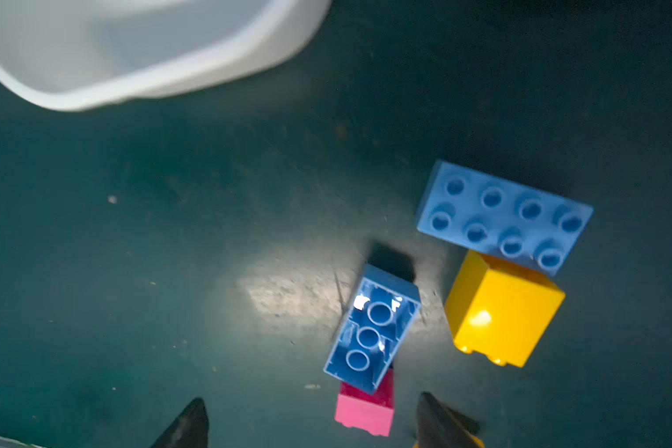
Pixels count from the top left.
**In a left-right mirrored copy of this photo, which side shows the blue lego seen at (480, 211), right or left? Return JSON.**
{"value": "left"}

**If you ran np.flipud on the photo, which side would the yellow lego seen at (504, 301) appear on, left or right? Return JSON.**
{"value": "right"}

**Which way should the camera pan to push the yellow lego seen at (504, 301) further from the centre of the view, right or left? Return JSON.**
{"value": "left"}

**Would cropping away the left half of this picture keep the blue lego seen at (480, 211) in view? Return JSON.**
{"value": "yes"}

